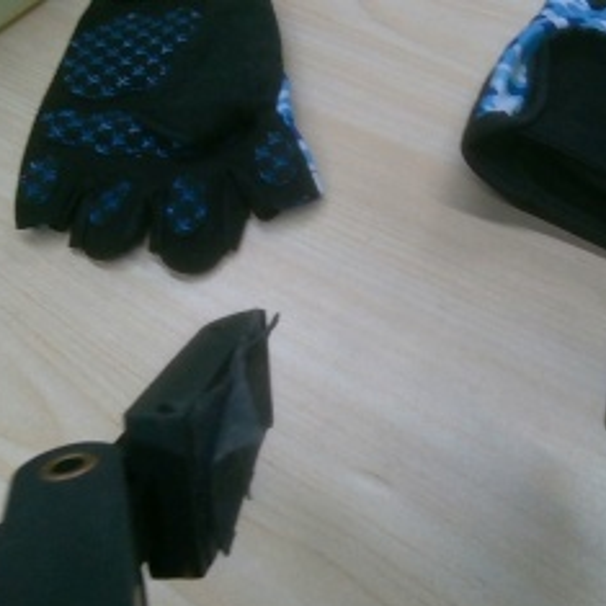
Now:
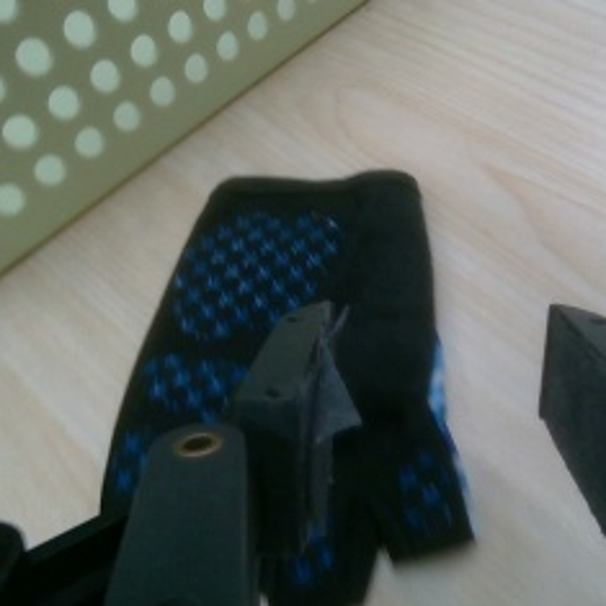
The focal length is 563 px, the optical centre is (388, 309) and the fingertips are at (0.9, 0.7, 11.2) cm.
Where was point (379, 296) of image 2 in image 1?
[233, 46]
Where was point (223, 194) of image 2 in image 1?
[100, 3]
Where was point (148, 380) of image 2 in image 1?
[46, 125]
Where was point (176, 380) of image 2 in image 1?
[71, 124]
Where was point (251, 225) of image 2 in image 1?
[126, 22]
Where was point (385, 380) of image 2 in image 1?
[238, 96]
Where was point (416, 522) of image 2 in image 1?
[270, 179]
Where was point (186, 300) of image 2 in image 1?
[75, 73]
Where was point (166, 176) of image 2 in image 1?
[50, 13]
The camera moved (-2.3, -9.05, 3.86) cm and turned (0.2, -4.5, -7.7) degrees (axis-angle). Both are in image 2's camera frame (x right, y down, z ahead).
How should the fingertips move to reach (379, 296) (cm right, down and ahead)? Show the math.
Match in image 1: (233, 46)
Lens distortion: small
Without the rotation = (233, 46) rotated by (-0.2, 4.5, 7.7) degrees = (315, 37)
Parallax in y = 37 - 296 = -259 px
Pixels from centre = 37 - 309 = -272 px
Depth = (focal length * move down - pixels from centre * move ahead) / parallax = (563 * (-9.05) - (-272) * 3.86) / (-259) = (-5095.15 - (-1049.92)) / (-259) = -4045.23 / (-259) = 15.6 cm
Right of the camera = (x - centre x) * depth / focal length = (379 - 388) * 15.6 / 563 = -0.2 cm
Down from the camera = (y - centre y) * depth / focal length = (296 - 309) * 15.6 / 563 = -0.4 cm
From the fingertips = (right, down, depth) - fingertips = (-0.2, -0.4, 15.6) - (0.9, 0.7, 11.2) = (-1.1, -1.1, 4.4) cm
Is that point where the fingertips would close? no
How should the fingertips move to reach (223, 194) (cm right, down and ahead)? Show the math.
Match in image 1: (100, 3)
Lens distortion: small
Without the rotation = (100, 3) rotated by (-0.2, 4.5, 7.7) degrees = (195, -16)
Parallax in y = -16 - 194 = -210 px
Pixels from centre = -16 - 309 = -325 px
Depth = (focal length * move down - pixels from centre * move ahead) / parallax = (563 * (-9.05) - (-325) * 3.86) / (-210) = (-5095.15 - (-1254.5)) / (-210) = -3840.65 / (-210) = 18.3 cm
Right of the camera = (x - centre x) * depth / focal length = (223 - 388) * 18.3 / 563 = -5.4 cm
Down from the camera = (y - centre y) * depth / focal length = (194 - 309) * 18.3 / 563 = -3.7 cm
From the fingertips = (right, down, depth) - fingertips = (-5.4, -3.7, 18.3) - (0.9, 0.7, 11.2) = (-6.3, -4.4, 7.1) cm
Is that point where the fingertips would close? no
